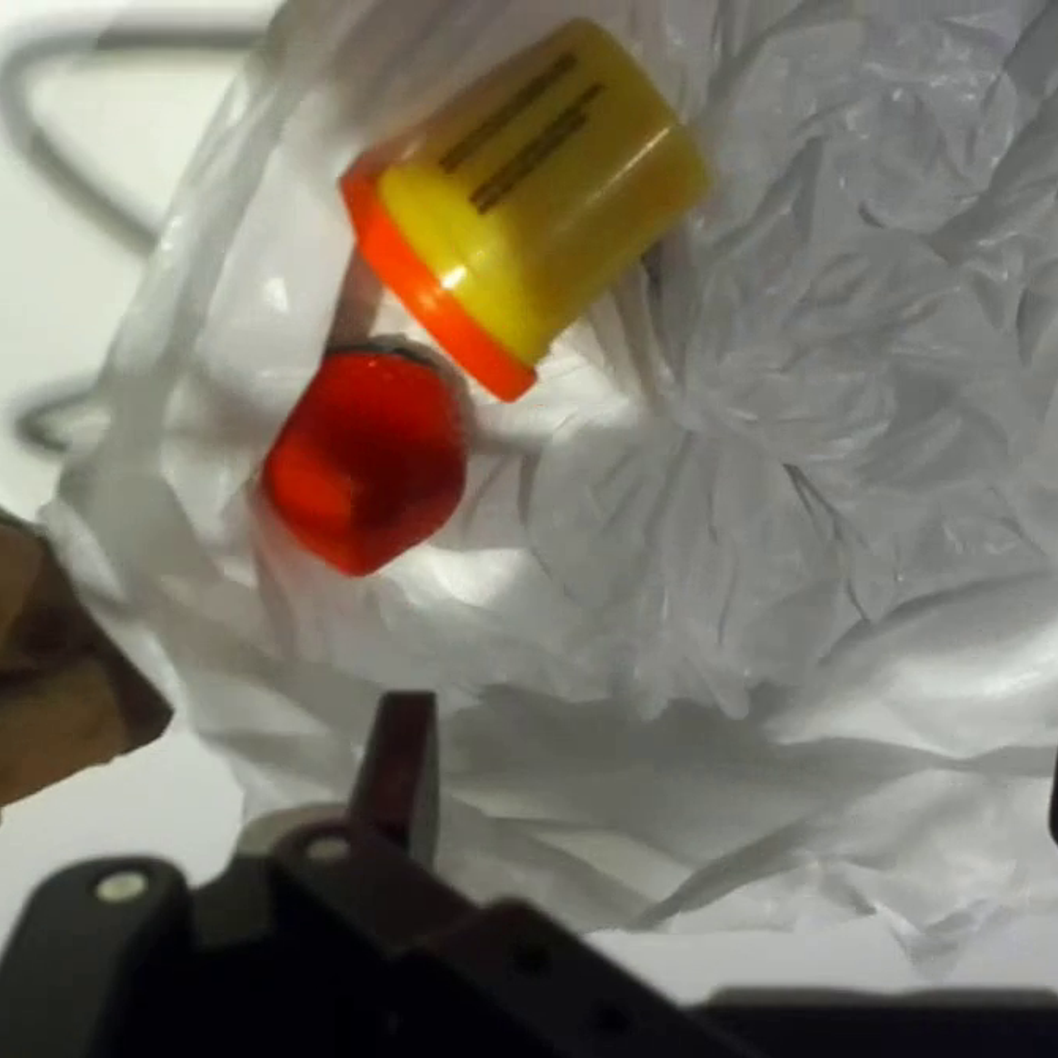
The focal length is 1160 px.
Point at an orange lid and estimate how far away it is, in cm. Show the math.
Position in the image: (390, 258)
Endpoints: (346, 176), (511, 399)
Size in the image = sqrt((511 - 346)^2 + (399 - 176)^2) = 277 px
Real size ≈ 4.8 cm
Depth = focal length * real size / size in the image = 1160 * 4.8 / 277 = 20.1 cm
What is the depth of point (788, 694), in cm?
30.8
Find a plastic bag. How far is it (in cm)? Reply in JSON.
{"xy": [1036, 420], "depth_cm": 26.9}
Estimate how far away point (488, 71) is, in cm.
19.7
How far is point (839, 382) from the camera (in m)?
0.26
